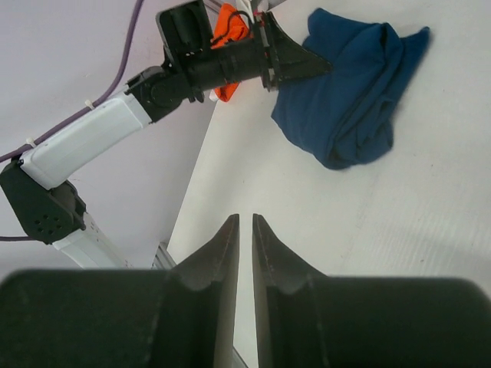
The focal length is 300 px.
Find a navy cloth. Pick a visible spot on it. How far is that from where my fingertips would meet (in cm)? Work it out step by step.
Where the fingertips would meet: pixel (243, 223), depth ≈ 14.9 cm
Navy cloth: pixel (334, 114), depth ≈ 39.3 cm
Forward = object depth − fingertip depth = 39.3 − 14.9 = 24.4 cm
Right of the fingertips ≈ 11.8 cm
Down from the fingertips ≈ -11.4 cm
Straight-line distance = √(forward² + right² + down²) = √(24.4² + 11.8² + (-11.4)²) = 29.4 cm
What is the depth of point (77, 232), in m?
0.46
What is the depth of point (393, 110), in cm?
37.1
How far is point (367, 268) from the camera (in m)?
0.35
